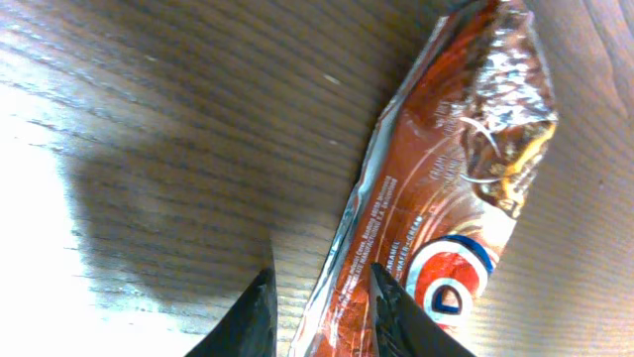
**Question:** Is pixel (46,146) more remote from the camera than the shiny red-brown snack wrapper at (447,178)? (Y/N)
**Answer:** N

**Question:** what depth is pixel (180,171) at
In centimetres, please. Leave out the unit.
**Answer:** 8.0

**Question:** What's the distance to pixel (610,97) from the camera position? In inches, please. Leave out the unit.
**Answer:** 6.0

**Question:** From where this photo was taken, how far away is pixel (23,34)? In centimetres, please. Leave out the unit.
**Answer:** 6.1

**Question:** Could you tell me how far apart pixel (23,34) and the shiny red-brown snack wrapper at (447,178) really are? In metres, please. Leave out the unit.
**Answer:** 0.101

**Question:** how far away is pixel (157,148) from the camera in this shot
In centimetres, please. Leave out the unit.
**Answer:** 7.6

